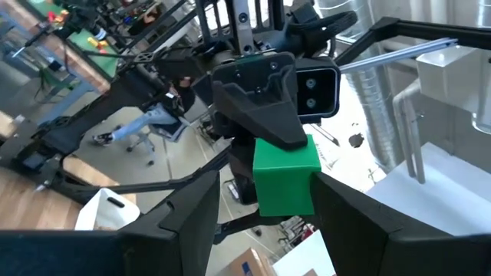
| the green cube near 284,168 L-R distance from jaws | 7 mm right |
| the green cube near 284,168 range from camera | 117 mm |
| the green cube near 284,168 above/below tool axis (wrist cam) | 3 mm up |
